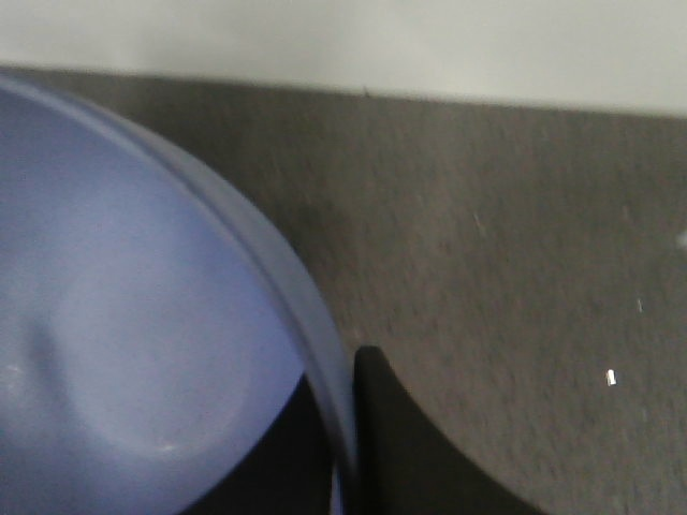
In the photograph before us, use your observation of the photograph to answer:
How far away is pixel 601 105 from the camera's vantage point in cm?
42.3

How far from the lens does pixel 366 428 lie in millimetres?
86

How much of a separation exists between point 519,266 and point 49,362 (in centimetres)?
30.2

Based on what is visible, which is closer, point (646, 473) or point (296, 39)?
point (646, 473)

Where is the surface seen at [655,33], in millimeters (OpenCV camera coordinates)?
(207, -143, 356)

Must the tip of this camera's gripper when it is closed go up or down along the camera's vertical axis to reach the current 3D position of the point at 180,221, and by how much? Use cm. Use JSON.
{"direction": "up", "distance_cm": 3.8}

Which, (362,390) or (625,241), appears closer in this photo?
(362,390)

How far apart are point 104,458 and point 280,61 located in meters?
0.345

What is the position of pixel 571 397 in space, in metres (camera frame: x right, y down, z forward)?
(0.142, 0.096, 0.337)

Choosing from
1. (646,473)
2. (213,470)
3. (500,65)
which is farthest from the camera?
(500,65)

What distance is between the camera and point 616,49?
1.221 ft

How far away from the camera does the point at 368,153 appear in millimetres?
415

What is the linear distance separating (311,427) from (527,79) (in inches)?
15.37

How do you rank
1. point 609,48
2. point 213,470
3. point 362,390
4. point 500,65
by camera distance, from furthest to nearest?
point 500,65 > point 609,48 > point 213,470 > point 362,390

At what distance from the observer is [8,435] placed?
0.150 metres

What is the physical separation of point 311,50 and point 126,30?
147 millimetres

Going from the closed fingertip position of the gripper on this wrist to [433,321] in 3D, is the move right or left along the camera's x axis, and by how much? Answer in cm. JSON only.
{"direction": "right", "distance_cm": 5.8}

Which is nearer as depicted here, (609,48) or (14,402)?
(14,402)

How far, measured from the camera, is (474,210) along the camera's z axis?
1.277 ft

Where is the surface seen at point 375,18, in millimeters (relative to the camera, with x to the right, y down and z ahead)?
(19, -161, 373)

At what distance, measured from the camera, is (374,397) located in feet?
0.297

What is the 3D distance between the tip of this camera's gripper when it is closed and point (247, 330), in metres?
0.036

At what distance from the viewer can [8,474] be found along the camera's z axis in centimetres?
15.0

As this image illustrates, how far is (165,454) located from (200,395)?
2.0cm

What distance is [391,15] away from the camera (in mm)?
370

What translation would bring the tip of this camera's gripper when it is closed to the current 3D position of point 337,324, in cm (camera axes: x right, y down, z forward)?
(-0.8, 2.2, 24.6)

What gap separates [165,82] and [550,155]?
326 millimetres
